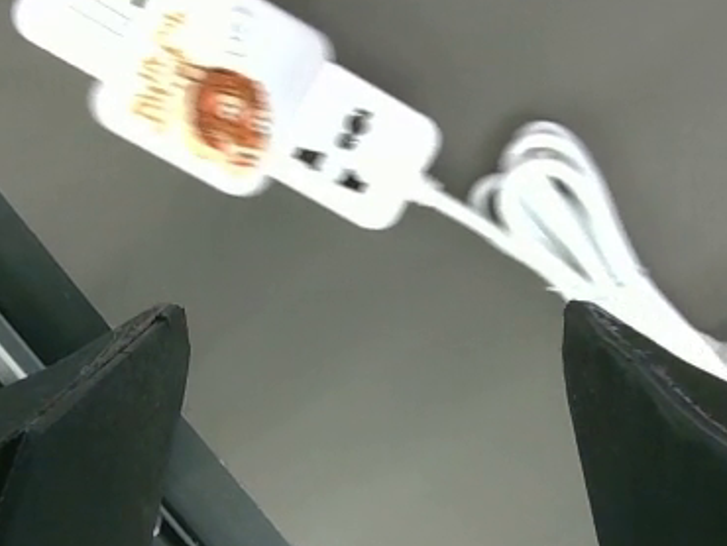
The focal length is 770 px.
Moving straight along its axis, the tool tip reaches the level of the long white power strip after 14.2cm.
The sideways correction needed to align the end effector with the long white power strip is 5.9cm to the left.
